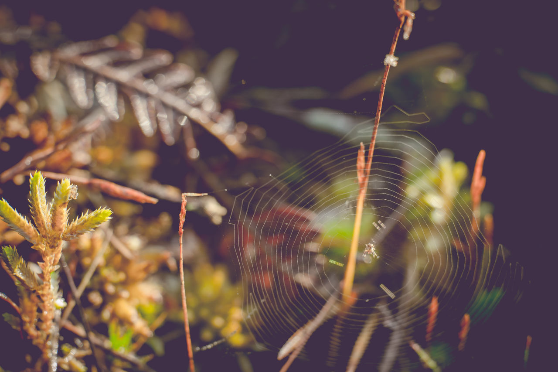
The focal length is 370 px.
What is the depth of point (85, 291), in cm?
13.9
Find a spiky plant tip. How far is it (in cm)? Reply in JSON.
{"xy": [39, 203], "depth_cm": 9.4}
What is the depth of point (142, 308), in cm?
14.6
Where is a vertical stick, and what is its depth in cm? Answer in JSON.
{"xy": [181, 278], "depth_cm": 10.6}
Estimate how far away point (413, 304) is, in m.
0.15
